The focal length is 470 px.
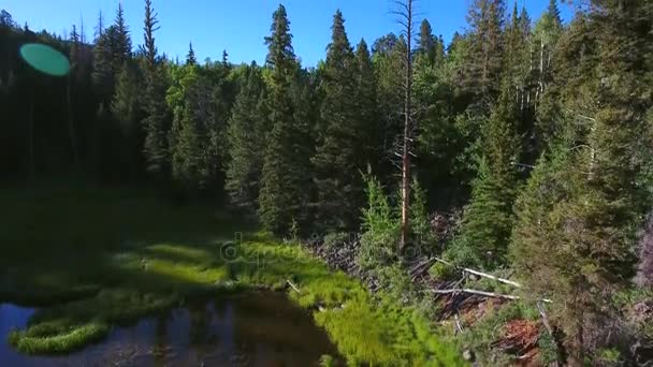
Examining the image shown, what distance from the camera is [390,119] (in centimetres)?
3344

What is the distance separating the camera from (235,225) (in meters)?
39.7

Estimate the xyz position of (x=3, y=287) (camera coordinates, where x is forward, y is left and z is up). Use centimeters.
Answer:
(2681, 1848, -593)

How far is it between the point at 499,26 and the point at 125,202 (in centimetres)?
3904

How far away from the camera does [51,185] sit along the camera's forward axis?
175 feet

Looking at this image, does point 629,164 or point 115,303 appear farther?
point 115,303

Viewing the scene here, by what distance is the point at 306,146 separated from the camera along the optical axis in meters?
35.4

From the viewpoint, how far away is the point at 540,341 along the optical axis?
14.1 meters

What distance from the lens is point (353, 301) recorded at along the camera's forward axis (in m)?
22.9

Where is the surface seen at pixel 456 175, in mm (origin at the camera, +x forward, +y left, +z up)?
(30953, -8626, 532)

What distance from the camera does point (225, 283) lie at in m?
27.2

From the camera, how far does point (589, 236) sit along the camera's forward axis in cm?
1157

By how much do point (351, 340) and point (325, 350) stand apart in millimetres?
1097

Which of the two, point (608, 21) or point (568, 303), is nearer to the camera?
point (568, 303)

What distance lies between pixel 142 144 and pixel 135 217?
1642cm

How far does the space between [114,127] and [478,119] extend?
44.7m

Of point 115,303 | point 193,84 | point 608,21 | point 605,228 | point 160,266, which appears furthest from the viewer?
point 193,84

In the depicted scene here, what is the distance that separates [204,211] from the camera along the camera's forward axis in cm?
4412

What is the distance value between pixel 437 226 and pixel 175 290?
15.4m

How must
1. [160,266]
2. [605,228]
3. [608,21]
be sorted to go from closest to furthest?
[605,228] → [608,21] → [160,266]

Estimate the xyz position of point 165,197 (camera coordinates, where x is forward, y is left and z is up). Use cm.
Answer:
(4831, 1657, -150)

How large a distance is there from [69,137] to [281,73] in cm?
3469

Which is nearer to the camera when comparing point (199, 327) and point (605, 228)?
point (605, 228)
